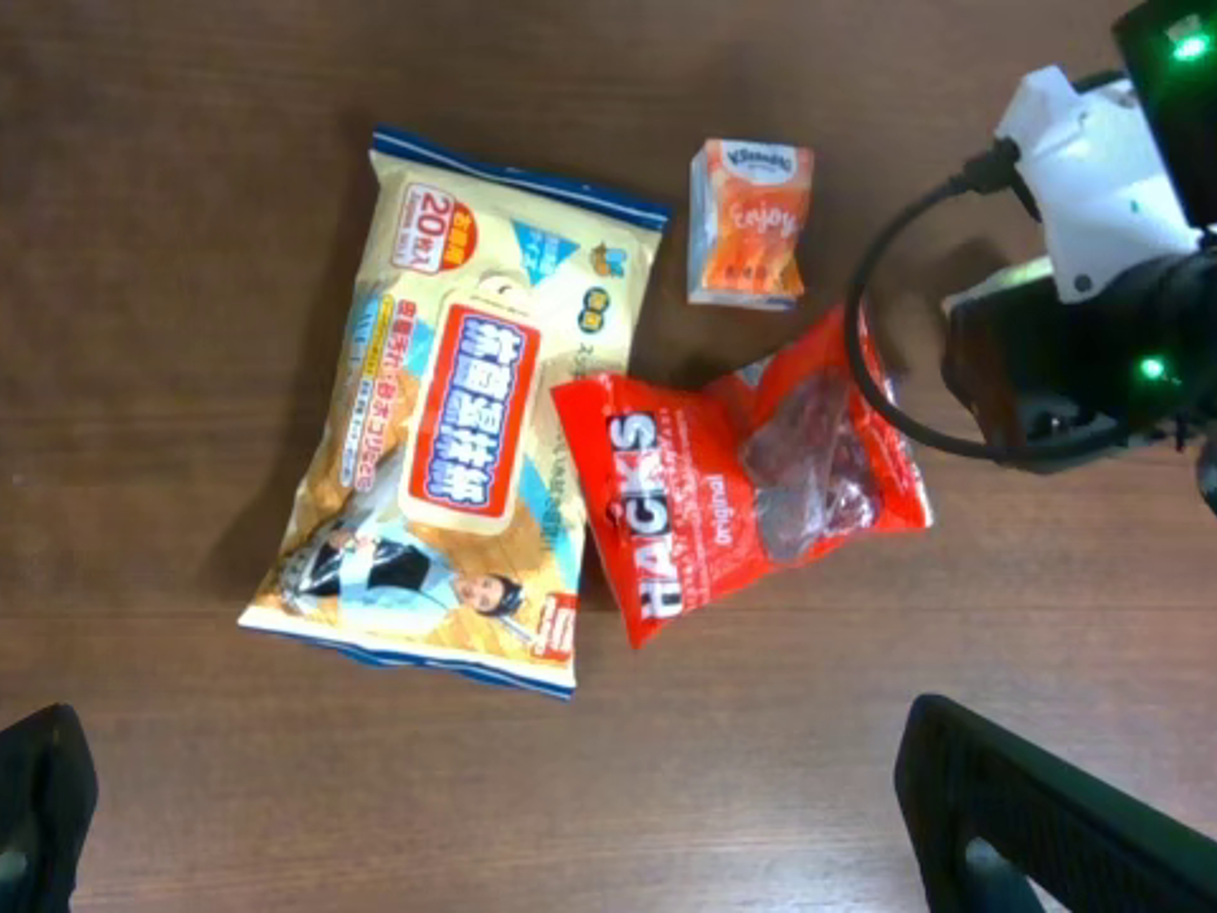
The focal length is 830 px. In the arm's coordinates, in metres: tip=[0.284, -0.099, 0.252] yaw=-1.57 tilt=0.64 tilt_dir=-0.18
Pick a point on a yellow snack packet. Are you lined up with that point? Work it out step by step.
Yellow snack packet: pixel (424, 579)
Spot straight below the gripper: (420, 648)
Gap right in the picture ≈ 0.001 m
Gap up in the picture ≈ 0.026 m
Picture right, in the arm's axes = (cos(yaw), sin(yaw)) = (cos(-1.57), sin(-1.57)) = (0.001, -1.000)
Picture up, in the arm's axes = (-sin(yaw), cos(yaw)) = (1.000, 0.001)
Move = gap right · picture right + gap up · picture up = 0.001 · (0.001, -1.000) + 0.026 · (1.000, 0.001) = (0.026, -0.001) m
Target = tip + move = (0.284, -0.099) + (0.026, -0.001) = (0.310, -0.100) m
Distance to move = √(0.026² + (-0.001)²) = 0.026 m
Lined up (within 0.02 m)? 0.026 ≥ 0.02, so no
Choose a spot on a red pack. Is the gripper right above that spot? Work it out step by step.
Red pack: pixel (739, 472)
Spot straight below the gripper: (420, 648)
Gap right in the picture ≈ 0.132 m
Gap up in the picture ≈ 0.072 m
Picture right, in the arm's axes = (cos(yaw), sin(yaw)) = (cos(-1.57), sin(-1.57)) = (0.001, -1.000)
Picture up, in the arm's axes = (-sin(yaw), cos(yaw)) = (1.000, 0.001)
Move = gap right · picture right + gap up · picture up = 0.132 · (0.001, -1.000) + 0.072 · (1.000, 0.001) = (0.072, -0.132) m
Target = tip + move = (0.284, -0.099) + (0.072, -0.132) = (0.356, -0.231) m
Distance to move = √(0.072² + (-0.132)²) = 0.150 m
Lined up (within 0.02 m)? 0.150 ≥ 0.02, so no
